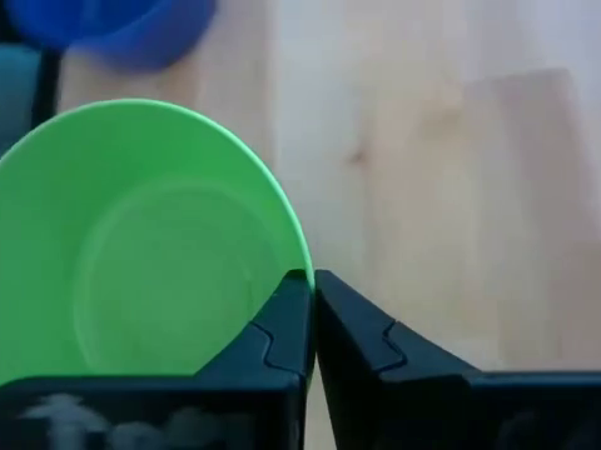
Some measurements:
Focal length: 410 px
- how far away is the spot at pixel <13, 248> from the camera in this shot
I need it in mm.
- About 131 millimetres
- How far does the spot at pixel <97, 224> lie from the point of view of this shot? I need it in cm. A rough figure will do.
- About 15 centimetres
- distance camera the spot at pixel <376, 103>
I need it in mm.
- About 198 millimetres
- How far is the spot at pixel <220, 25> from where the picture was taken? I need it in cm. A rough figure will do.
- About 23 centimetres
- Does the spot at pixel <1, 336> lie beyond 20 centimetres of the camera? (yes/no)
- No
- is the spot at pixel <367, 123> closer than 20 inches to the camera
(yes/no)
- Yes
